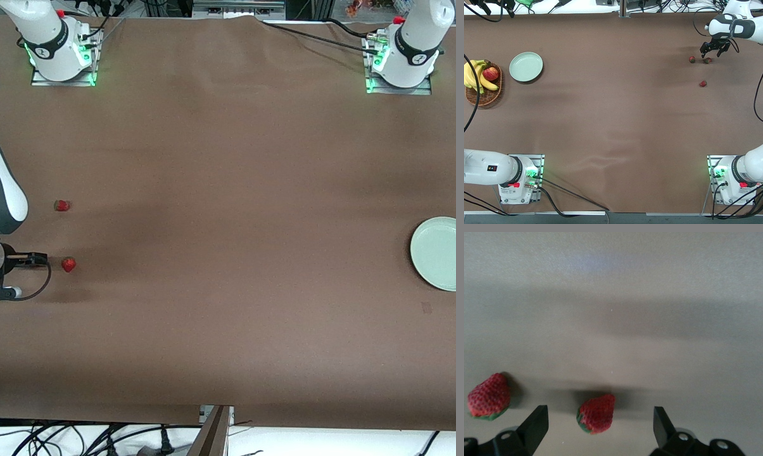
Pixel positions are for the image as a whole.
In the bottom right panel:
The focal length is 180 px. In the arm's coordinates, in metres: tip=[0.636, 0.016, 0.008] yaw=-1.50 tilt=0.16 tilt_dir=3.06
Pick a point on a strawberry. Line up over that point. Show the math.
Strawberry: pixel (597, 413)
Where the gripper would land: (602, 410)
Error right in the picture ≈ -0.004 m
Error up in the picture ≈ 0.004 m
Picture right, in the arm's axes = (cos(yaw), sin(yaw)) = (cos(-1.50), sin(-1.50)) = (0.071, -0.997)
Picture up, in the arm's axes = (-sin(yaw), cos(yaw)) = (0.997, 0.071)
Move = error right × picture right + error up × picture up = -0.004 × (0.071, -0.997) + 0.004 × (0.997, 0.071) = (0.004, 0.004) m
New position = tip + move = (0.636, 0.016) + (0.004, 0.004) = (0.640, 0.020) m
Length of the move = √(0.004² + 0.004²) = 0.006 m
Lined up already (within 0.02 m)? 0.006 < 0.02, so yes
